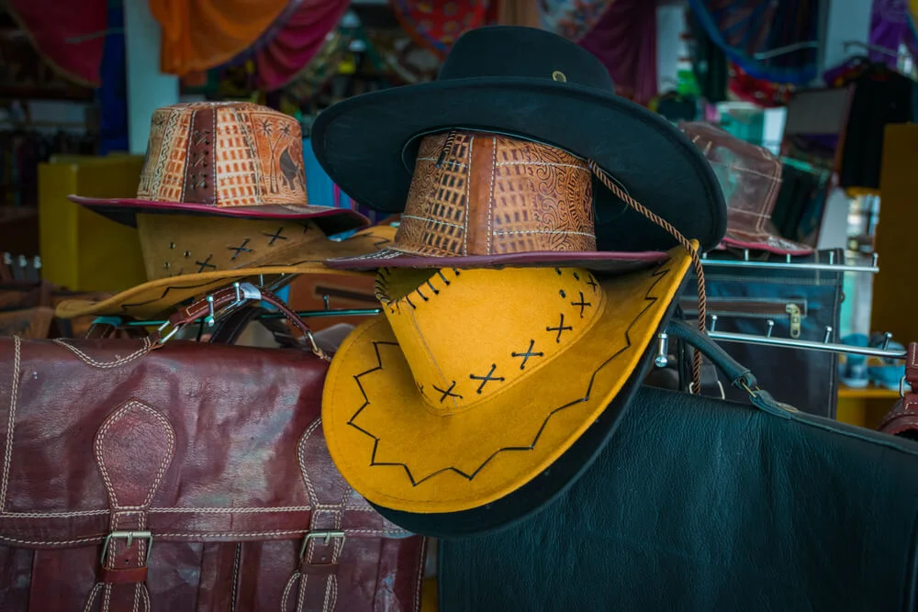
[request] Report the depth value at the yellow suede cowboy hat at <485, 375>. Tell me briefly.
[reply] 100.4 centimeters.
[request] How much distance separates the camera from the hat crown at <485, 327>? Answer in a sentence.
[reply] Its depth is about 99.0 centimeters.
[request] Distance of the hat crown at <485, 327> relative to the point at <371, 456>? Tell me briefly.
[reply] 16.0 centimeters or so.
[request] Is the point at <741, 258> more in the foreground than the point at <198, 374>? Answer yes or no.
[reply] No.
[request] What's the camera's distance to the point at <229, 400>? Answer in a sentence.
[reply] The depth is 109.2 centimeters.
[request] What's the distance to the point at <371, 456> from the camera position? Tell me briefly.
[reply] 103.4 centimeters, roughly.
